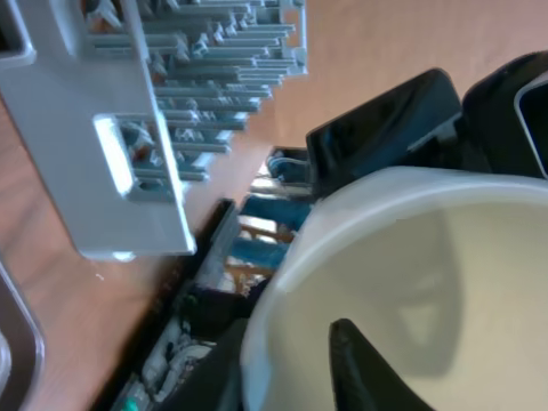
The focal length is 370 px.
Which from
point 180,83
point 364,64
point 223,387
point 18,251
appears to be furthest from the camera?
point 364,64

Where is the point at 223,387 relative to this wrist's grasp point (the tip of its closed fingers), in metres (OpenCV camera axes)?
(-0.011, -0.004, -0.034)

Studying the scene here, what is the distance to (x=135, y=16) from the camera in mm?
193

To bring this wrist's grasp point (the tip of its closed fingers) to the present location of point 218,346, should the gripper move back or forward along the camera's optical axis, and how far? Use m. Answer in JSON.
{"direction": "back", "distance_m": 0.019}

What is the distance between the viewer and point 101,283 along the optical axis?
33.4 cm

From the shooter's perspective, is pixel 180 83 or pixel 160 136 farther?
pixel 180 83

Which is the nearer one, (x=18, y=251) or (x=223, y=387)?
(x=223, y=387)

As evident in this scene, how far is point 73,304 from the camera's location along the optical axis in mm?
305

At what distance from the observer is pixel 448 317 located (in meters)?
0.119

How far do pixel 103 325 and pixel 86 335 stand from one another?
0.021 meters

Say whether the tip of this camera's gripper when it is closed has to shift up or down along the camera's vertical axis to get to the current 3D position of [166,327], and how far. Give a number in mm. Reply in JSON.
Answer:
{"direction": "down", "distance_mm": 98}

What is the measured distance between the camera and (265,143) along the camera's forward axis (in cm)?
81.7

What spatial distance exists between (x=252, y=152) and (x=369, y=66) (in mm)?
297

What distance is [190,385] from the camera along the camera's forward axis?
62 mm

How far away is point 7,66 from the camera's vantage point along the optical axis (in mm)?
222

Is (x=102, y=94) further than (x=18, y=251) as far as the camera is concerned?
No

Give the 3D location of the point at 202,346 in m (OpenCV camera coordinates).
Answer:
(-0.084, 0.168, 0.445)

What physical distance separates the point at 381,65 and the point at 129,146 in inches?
24.93

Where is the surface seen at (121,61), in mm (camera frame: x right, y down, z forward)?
(-84, -80, 208)

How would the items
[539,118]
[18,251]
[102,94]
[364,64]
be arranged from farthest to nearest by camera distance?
1. [364,64]
2. [18,251]
3. [102,94]
4. [539,118]

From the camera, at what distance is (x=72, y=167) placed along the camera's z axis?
25.7 centimetres

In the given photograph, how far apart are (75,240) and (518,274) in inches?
11.71

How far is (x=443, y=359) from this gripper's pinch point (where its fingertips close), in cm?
5.9

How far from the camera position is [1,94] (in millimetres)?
233

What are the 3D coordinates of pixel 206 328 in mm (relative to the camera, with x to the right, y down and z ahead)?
(-77, 141, 427)

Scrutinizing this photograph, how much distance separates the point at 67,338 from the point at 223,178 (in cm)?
34.8

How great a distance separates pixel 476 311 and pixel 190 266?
40.3 centimetres
